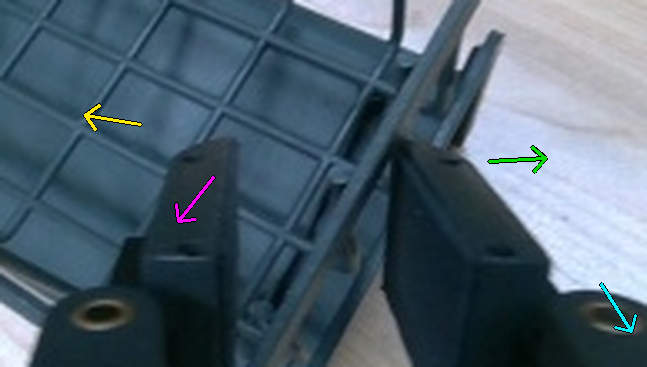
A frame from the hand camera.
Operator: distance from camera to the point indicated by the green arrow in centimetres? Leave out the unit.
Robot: 20.0
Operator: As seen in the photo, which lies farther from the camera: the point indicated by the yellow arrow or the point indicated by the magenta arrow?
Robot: point indicated by the yellow arrow
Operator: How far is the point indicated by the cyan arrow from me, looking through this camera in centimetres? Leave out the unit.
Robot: 7.0
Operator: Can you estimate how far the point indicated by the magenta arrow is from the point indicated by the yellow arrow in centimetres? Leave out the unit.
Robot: 12.1
